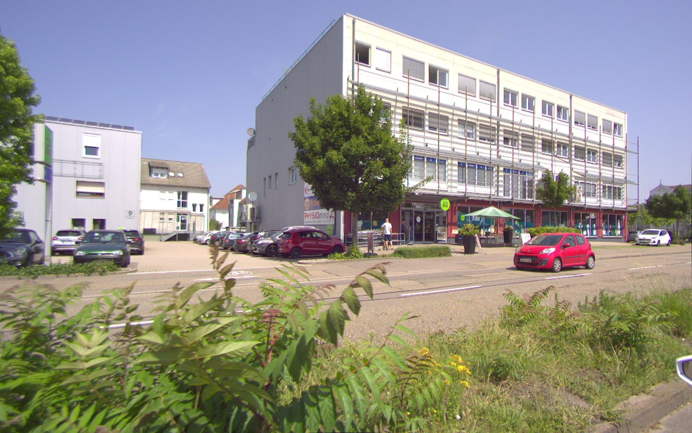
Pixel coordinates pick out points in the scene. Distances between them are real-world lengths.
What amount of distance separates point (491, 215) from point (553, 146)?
1231 centimetres

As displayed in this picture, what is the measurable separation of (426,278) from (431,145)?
1695 cm

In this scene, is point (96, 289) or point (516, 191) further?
point (516, 191)

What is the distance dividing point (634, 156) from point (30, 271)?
51.0 meters

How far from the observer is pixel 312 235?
62.2 feet

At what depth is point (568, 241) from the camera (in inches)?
539

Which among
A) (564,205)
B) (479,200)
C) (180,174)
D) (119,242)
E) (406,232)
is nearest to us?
(119,242)

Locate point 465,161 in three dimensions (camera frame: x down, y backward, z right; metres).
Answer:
(-4.36, -28.02, 9.24)

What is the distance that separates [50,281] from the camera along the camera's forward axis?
944 centimetres

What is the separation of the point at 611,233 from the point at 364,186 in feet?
123

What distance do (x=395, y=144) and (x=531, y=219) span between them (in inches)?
884

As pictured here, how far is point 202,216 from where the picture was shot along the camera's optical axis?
51497 mm

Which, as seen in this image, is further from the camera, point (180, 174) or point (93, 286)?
point (180, 174)

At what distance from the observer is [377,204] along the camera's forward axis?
15773mm

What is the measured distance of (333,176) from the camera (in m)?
15.0

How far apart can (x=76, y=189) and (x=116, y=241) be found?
18585 mm

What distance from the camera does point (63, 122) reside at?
2623 cm

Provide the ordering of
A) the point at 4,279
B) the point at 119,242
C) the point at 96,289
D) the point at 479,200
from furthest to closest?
1. the point at 479,200
2. the point at 119,242
3. the point at 4,279
4. the point at 96,289

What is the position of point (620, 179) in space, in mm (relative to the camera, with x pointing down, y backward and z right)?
(-4057, -37694, 28879)

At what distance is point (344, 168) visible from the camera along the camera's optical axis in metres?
14.6

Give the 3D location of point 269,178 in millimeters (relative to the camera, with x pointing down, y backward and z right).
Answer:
(-3932, -35381, -7863)

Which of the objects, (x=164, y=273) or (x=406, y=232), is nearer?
(x=164, y=273)

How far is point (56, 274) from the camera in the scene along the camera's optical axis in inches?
409
